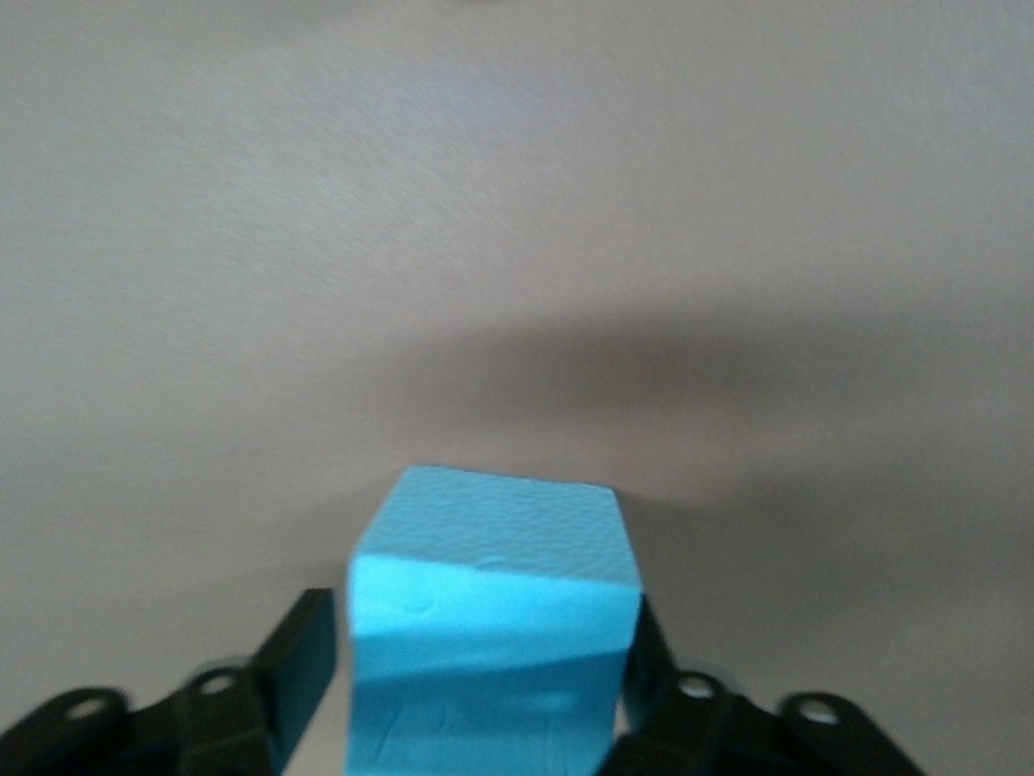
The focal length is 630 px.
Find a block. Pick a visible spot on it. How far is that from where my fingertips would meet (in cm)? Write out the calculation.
Where the fingertips would meet: at (479, 618), depth ≈ 16.4 cm
Block: at (493, 586), depth ≈ 13.1 cm
Ahead = object depth − fingertip depth = 13.1 − 16.4 = -3.3 cm
Right of the fingertips ≈ 0.5 cm
Down from the fingertips ≈ -1.9 cm
Total distance = √(ahead² + right² + down²) = √((-3.3)² + 0.5² + (-1.9)²) = 3.8 cm
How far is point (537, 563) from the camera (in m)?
0.136
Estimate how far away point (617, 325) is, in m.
0.178
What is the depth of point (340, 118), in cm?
17.1
